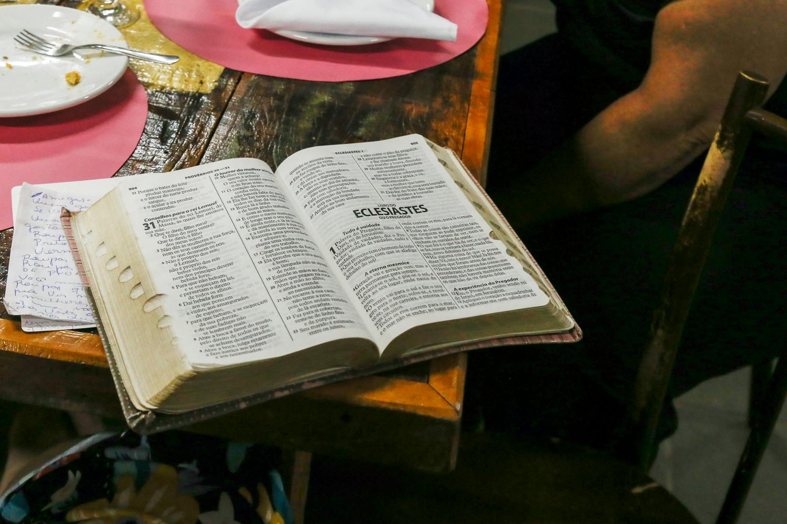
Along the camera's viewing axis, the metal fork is 953 mm out.
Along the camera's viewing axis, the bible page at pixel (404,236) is 758 mm out.
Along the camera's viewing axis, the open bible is 706 mm out.
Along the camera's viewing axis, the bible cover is 662 mm out.
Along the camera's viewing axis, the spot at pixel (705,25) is 1075 mm out.
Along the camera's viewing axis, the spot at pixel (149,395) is 642 mm out.
